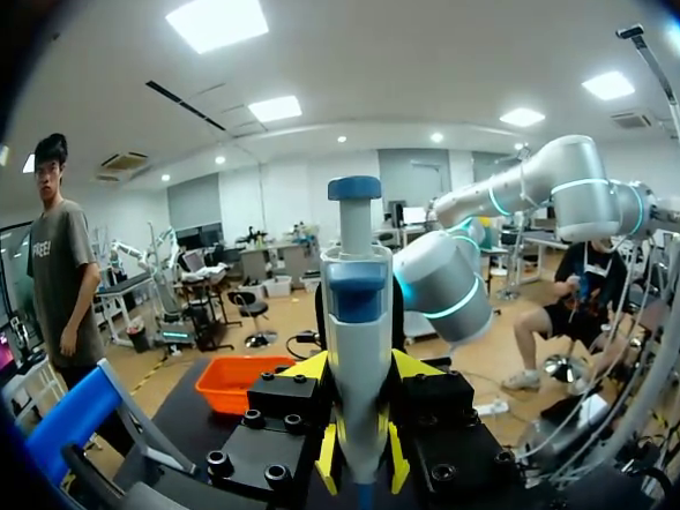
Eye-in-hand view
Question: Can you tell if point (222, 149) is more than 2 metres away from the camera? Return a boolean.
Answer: true

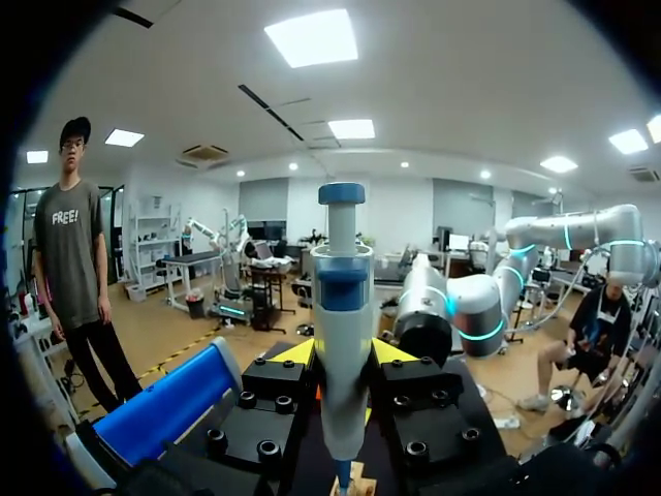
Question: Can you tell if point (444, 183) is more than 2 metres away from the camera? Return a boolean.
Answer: true

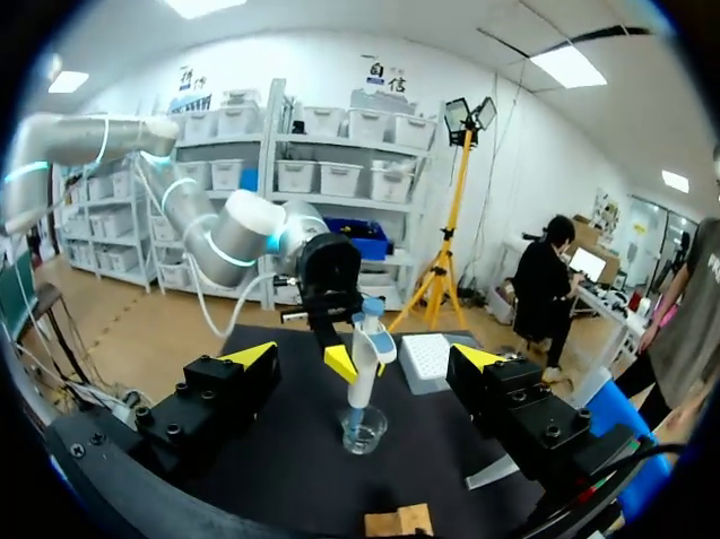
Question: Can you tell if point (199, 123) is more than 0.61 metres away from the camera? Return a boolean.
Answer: true

